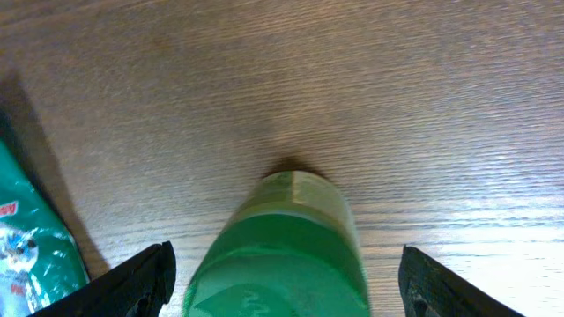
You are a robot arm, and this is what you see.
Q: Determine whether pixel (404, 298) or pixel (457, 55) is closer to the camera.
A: pixel (404, 298)
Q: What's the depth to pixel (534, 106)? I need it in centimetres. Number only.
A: 14.2
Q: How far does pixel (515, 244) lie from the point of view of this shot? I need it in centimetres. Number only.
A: 16.0
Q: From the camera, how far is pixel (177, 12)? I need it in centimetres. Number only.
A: 15.6
